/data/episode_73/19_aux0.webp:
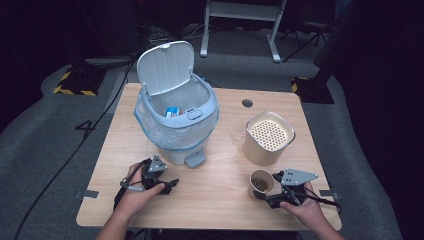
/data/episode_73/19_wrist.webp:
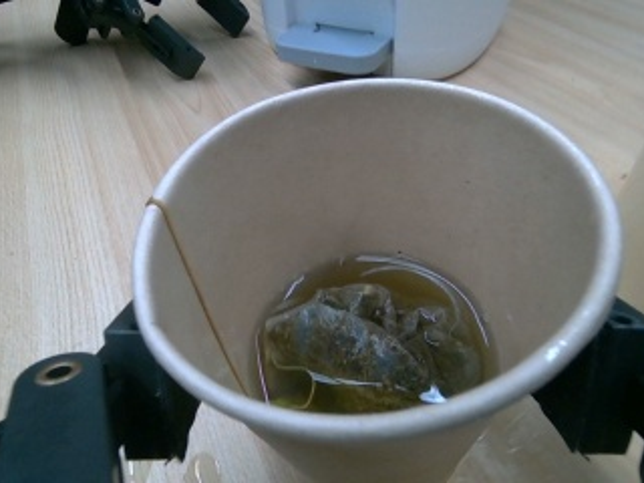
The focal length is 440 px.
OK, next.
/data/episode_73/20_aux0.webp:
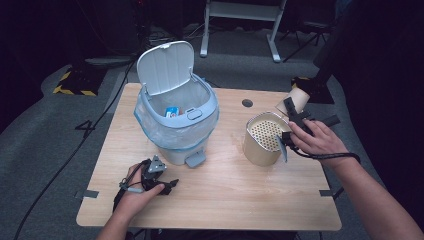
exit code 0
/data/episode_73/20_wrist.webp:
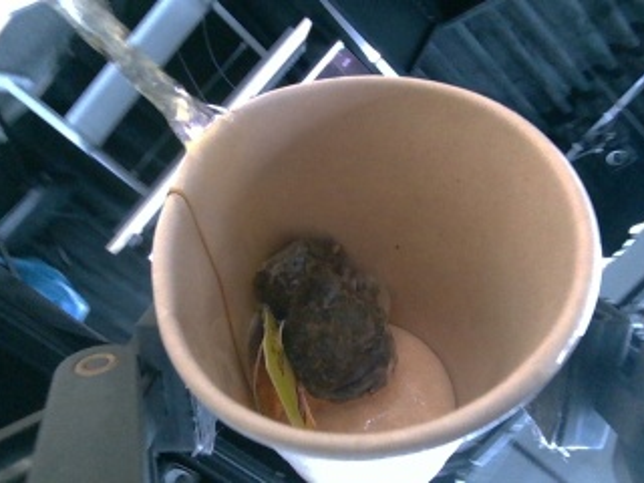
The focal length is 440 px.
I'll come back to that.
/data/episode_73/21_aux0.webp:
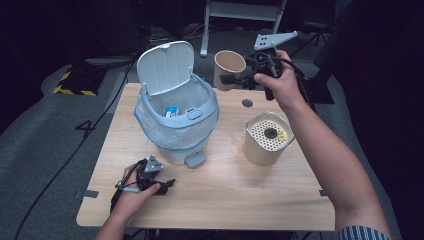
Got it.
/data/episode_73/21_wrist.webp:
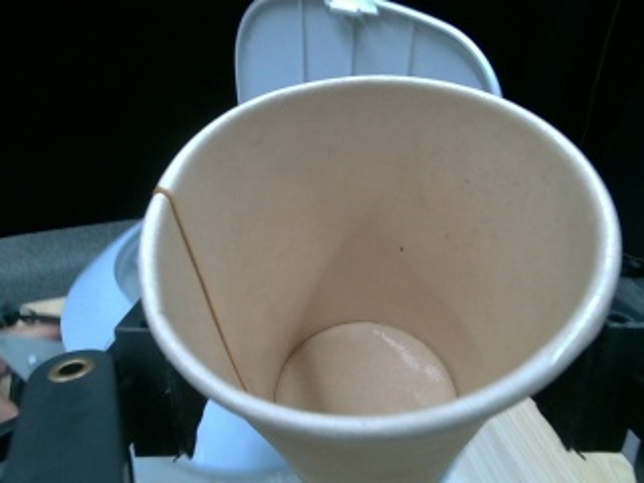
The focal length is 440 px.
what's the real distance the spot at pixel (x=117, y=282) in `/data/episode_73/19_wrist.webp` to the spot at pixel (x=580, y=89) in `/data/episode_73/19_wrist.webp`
Around 288 millimeters.

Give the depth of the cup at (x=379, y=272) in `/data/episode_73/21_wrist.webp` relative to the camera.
Around 147 millimeters.

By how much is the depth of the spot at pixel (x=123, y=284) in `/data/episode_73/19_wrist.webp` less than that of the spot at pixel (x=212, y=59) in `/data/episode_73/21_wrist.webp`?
1064 millimeters.

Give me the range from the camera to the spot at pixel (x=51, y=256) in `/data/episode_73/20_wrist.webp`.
Around 2043 millimeters.

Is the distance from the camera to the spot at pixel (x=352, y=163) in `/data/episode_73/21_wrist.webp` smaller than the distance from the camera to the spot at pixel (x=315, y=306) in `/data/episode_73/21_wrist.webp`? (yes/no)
Yes.

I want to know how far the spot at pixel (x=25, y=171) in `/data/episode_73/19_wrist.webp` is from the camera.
Around 241 millimeters.

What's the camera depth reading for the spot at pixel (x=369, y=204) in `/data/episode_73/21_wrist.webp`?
Around 123 millimeters.

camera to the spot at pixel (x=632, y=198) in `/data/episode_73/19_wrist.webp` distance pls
Around 154 millimeters.

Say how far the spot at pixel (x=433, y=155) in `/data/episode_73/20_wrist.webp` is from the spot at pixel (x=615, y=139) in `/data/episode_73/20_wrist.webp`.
Around 2451 millimeters.

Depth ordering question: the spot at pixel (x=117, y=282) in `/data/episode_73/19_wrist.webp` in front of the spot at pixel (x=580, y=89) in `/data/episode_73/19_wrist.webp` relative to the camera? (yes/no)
Yes.

